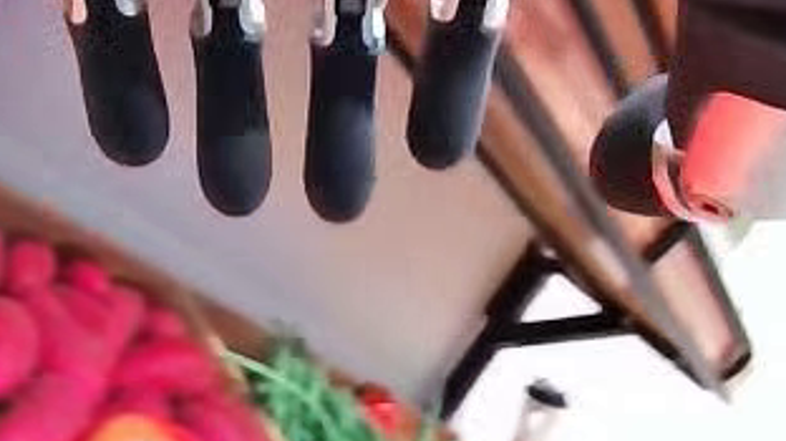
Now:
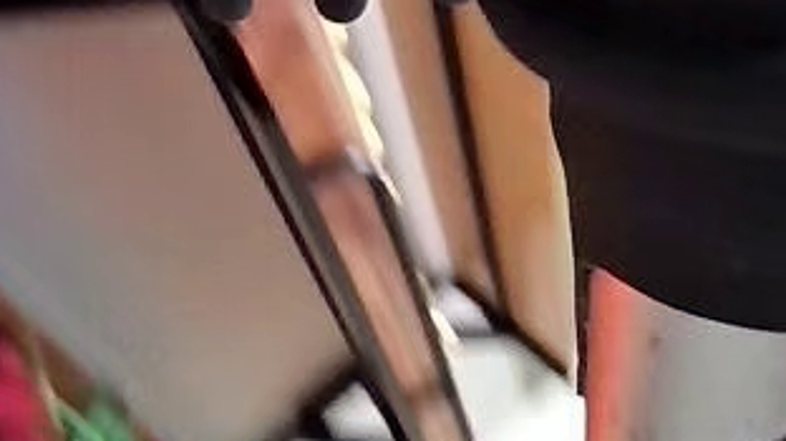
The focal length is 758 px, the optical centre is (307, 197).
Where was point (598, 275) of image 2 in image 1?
on the gripper
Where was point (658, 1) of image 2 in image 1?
on the gripper
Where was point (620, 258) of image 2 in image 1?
on the gripper
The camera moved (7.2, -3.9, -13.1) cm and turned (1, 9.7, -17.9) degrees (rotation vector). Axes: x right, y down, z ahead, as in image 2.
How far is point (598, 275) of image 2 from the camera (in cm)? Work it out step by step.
In image 1: it moves with the camera, so can't triangulate
Depth ≈ 7.7 cm
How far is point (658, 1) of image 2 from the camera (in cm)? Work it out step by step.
In image 1: it moves with the camera, so can't triangulate
Depth ≈ 6.1 cm
